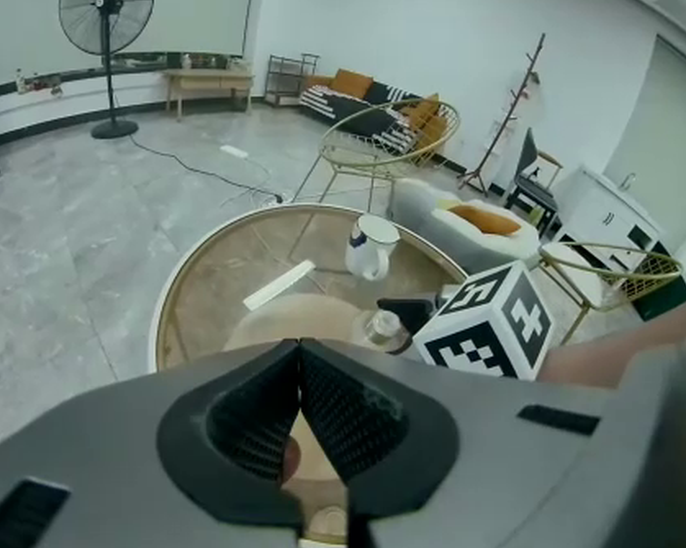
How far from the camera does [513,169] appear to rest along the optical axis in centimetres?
244.7

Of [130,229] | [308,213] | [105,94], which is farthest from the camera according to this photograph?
[105,94]

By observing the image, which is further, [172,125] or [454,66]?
[454,66]

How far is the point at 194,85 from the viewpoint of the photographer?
5.084 feet

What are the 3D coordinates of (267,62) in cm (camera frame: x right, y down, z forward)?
(-90.3, -276.6, 240.2)

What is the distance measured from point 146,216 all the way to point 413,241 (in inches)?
44.08

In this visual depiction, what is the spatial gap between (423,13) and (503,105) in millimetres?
1411

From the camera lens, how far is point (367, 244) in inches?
15.38

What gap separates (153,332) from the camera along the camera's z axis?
257 millimetres

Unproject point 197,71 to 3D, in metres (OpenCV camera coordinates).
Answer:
(-1.399, -1.994, 1.646)

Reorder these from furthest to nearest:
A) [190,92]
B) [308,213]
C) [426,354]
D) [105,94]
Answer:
[190,92], [105,94], [308,213], [426,354]

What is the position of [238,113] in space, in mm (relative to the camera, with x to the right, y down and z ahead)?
(-1138, -1785, 2213)

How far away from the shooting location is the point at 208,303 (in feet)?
1.283

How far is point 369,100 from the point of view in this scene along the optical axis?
268.5 cm

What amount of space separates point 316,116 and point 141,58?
88.68 inches

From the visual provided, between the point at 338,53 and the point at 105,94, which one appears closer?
the point at 105,94

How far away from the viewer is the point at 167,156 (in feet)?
4.146

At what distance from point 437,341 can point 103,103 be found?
293.6cm

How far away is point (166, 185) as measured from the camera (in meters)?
1.074

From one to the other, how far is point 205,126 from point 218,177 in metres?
1.000

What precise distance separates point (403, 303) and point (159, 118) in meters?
2.696

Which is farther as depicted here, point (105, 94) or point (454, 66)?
point (454, 66)

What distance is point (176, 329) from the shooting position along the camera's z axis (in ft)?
0.995
